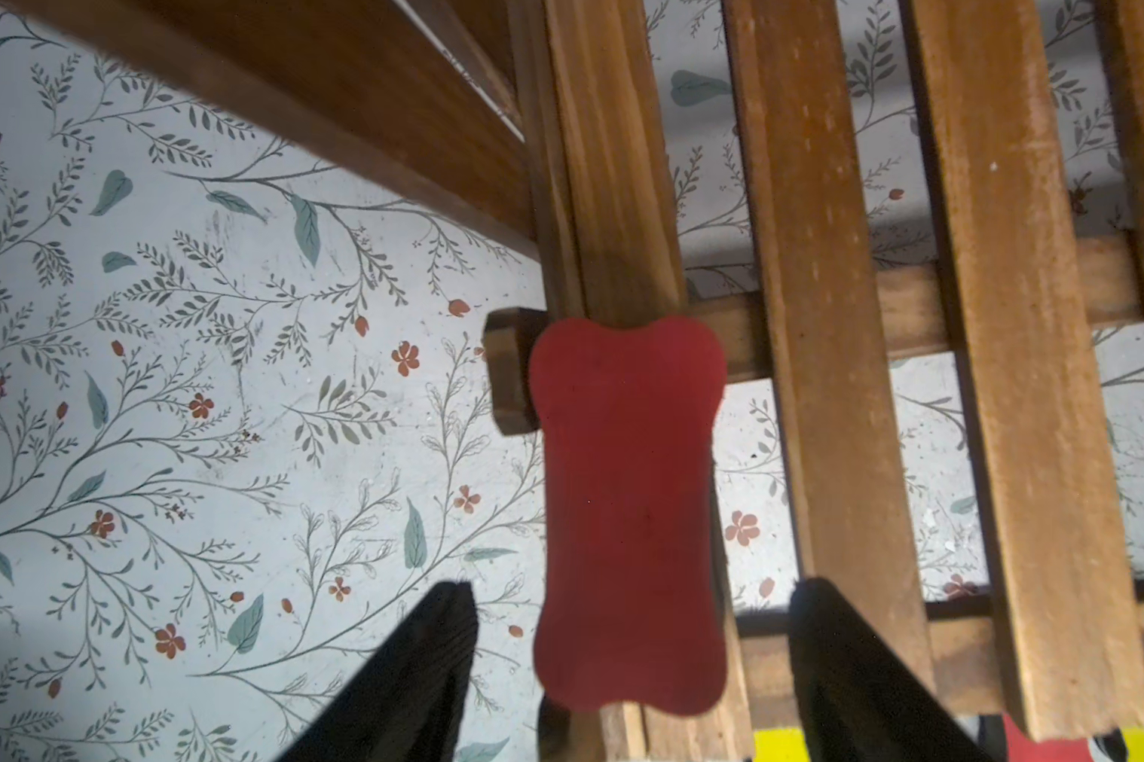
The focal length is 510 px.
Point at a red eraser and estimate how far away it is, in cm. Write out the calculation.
Position in the image: (627, 392)
Opposite edges: (546, 515), (712, 515)
Apparent size = 712 - 546 = 166 px
Actual size: about 3.2 cm
Distance = focal length * actual size / apparent size = 510 * 3.2 / 166 = 9.8 cm
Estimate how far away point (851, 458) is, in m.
0.106
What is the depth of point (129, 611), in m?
0.291
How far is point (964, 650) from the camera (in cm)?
10.9
